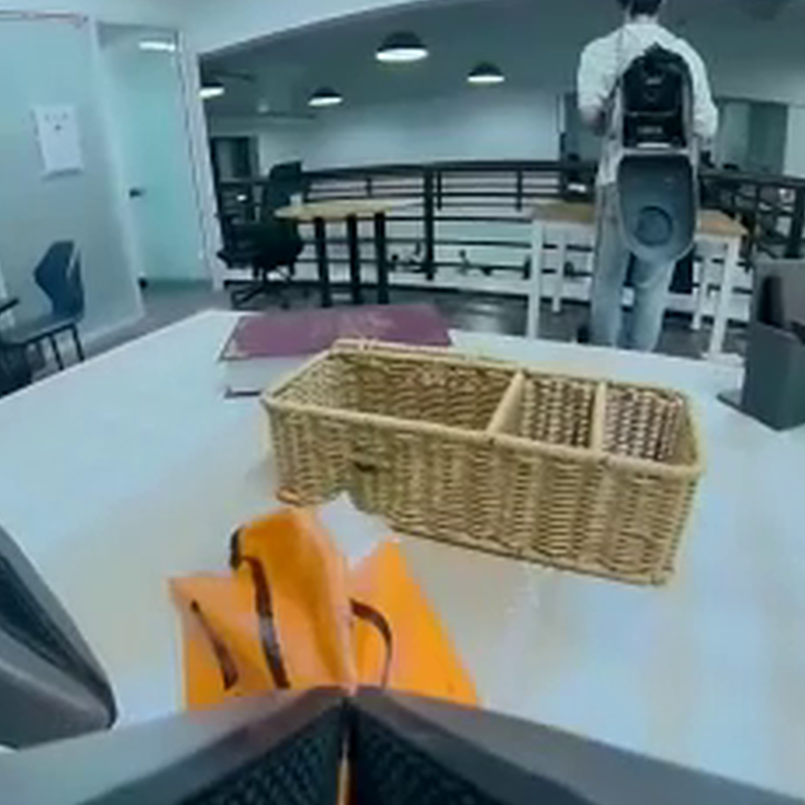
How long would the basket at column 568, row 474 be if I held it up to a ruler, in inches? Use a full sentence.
The actual length of the basket at column 568, row 474 is close to 11.4in.

